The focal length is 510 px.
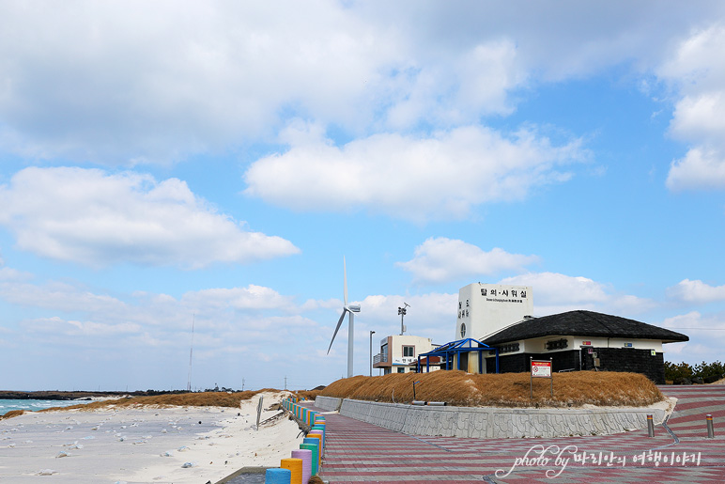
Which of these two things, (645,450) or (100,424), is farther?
(100,424)

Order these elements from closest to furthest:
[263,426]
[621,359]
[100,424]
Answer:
[621,359] → [263,426] → [100,424]

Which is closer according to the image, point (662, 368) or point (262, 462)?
point (262, 462)

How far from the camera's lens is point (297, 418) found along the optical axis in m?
33.2

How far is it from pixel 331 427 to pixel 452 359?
78.4 feet

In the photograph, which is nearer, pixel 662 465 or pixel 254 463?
pixel 662 465

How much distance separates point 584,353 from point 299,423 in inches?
819

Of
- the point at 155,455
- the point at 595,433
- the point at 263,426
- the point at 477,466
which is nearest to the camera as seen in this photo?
the point at 477,466

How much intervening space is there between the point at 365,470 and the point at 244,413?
71258mm

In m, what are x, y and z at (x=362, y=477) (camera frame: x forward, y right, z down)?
(11.82, 0.01, 5.44)

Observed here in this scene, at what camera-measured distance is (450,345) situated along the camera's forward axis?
4422 cm

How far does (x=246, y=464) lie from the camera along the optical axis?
1917cm

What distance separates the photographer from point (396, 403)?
29375 mm

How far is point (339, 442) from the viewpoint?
2009 cm

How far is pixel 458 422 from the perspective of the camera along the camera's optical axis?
22188 millimetres

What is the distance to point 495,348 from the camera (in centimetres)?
4534

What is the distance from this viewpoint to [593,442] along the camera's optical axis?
62.9 feet

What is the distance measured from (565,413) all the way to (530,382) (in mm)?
2134

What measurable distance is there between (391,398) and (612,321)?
1857cm

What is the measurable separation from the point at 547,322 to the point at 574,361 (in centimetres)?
471

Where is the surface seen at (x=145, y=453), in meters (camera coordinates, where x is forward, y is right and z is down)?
(26.62, -11.30, 10.98)

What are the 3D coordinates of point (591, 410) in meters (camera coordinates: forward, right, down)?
(22.44, 10.02, 7.36)

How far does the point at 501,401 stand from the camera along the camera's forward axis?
22.7 meters
